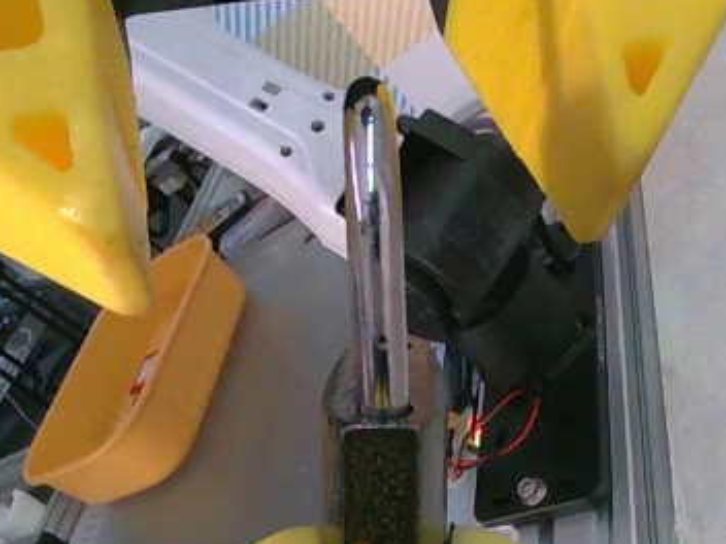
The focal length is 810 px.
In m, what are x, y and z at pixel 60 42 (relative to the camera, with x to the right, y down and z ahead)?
(-0.029, -0.022, 0.077)

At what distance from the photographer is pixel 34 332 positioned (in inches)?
131.32

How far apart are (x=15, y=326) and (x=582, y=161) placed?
3.537 m

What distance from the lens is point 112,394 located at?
75.4cm

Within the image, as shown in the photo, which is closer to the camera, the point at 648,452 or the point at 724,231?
the point at 648,452

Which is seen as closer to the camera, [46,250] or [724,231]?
[46,250]

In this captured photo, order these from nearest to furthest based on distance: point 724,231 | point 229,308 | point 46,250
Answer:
point 46,250, point 724,231, point 229,308

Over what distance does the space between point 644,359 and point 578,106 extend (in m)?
0.335

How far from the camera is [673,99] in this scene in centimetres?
8.6

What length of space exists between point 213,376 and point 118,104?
0.610 meters

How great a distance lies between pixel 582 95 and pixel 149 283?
0.051m

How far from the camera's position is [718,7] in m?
0.087

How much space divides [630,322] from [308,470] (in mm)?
229

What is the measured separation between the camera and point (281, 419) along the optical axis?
0.587 meters

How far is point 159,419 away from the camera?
2.023ft

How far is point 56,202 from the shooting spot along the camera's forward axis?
7.5 centimetres

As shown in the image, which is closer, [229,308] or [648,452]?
[648,452]

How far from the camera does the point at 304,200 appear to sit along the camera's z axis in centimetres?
37.5

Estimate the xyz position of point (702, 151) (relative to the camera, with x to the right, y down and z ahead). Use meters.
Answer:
(0.198, -0.071, 0.471)

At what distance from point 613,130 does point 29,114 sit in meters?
0.058

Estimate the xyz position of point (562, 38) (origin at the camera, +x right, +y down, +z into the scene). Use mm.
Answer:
(23, -27, 94)

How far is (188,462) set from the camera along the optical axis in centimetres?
63.7

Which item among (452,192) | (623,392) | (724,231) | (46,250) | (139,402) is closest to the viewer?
(46,250)
